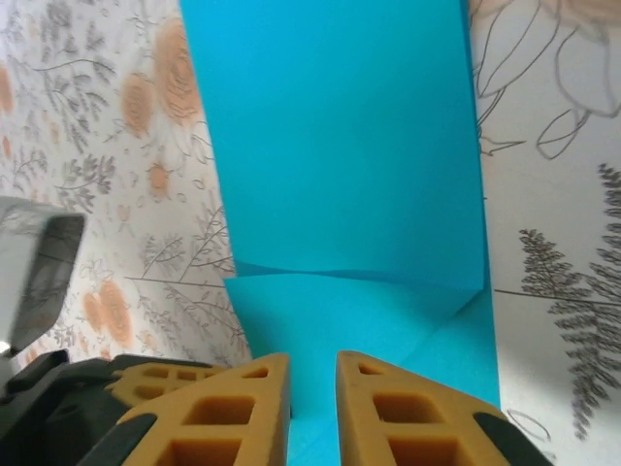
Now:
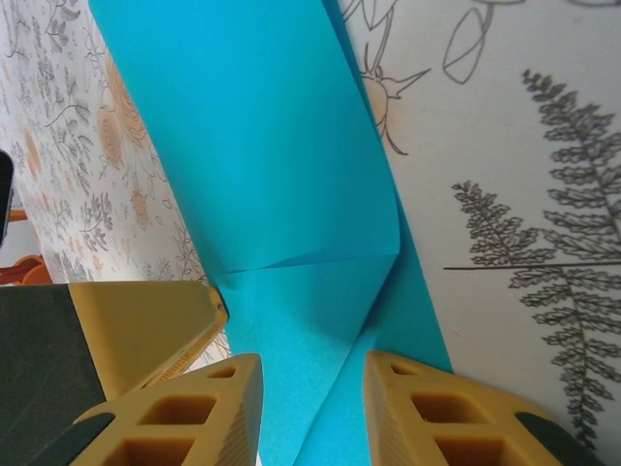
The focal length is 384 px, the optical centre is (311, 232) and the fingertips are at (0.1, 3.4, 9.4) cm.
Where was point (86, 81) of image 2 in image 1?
[121, 43]
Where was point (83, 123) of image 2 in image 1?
[101, 82]
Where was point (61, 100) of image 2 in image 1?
[73, 51]
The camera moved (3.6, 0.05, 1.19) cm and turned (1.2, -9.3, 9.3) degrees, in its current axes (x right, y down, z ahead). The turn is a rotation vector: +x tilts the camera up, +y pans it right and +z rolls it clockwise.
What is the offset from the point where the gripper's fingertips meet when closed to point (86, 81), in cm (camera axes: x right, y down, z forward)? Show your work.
Same point in image 1: (121, 43)
Lens distortion: small
Without the rotation = (121, 43) rotated by (-1.2, 9.3, -9.3) degrees = (170, 91)
Disparity in x = 170 - 86 = 84 px
Pixels from centre = 170 - 311 = -141 px
Depth = (focal length × move right - pixels from centre × move ahead) / disparity = (384 × 3.6 - (-141) × 1.19) / 84 = (1382.4 - (-167.79)) / 84 = 1550.19 / 84 = 18.5 cm
Right of the camera ≈ -11.0 cm
Down from the camera ≈ -7.4 cm
From the fingertips = (right, down, depth) - fingertips = (-11.0, -7.4, 18.5) - (0.1, 3.4, 9.4) = (-11.1, -10.8, 9.1) cm
Would the fingertips close on that exact spot? no
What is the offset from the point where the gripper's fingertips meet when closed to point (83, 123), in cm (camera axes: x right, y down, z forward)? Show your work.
Same point in image 1: (101, 82)
Lens distortion: small
Without the rotation = (101, 82) rotated by (-1.2, 9.3, -9.3) degrees = (158, 130)
Disparity in x = 158 - 83 = 75 px
Pixels from centre = 158 - 311 = -153 px
Depth = (focal length × move right - pixels from centre × move ahead) / disparity = (384 × 3.6 - (-153) × 1.19) / 75 = (1382.4 - (-182.07)) / 75 = 1564.47 / 75 = 20.9 cm
Right of the camera ≈ -12.6 cm
Down from the camera ≈ -6.0 cm
From the fingertips = (right, down, depth) - fingertips = (-12.6, -6.0, 20.9) - (0.1, 3.4, 9.4) = (-12.7, -9.4, 11.5) cm
Would the fingertips close on that exact spot? no
